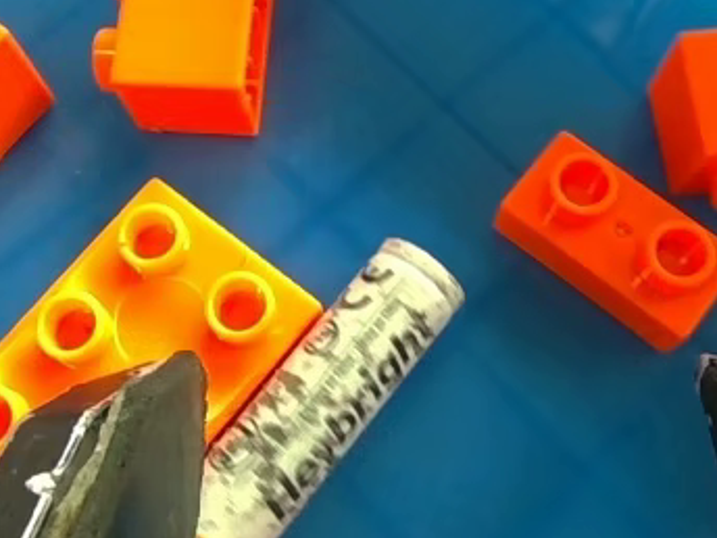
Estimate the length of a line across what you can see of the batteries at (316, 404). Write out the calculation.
Real span ≈ 1.4 cm
Endpoints: (275, 372), (356, 437)
Span in pixels = sqrt((356 - 275)^2 + (437 - 372)^2) = 104 px
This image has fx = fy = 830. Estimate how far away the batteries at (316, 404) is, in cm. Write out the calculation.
Distance from the camera = focal length * real span / span in pixels = 830 * 1.4 / 104 = 11.2 cm
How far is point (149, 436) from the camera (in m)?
0.077
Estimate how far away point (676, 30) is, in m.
0.129
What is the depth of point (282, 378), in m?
0.106
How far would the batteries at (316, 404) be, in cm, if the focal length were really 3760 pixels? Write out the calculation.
Distance from the camera = focal length * real span / span in pixels = 3760 * 1.4 / 104 = 50.6 cm
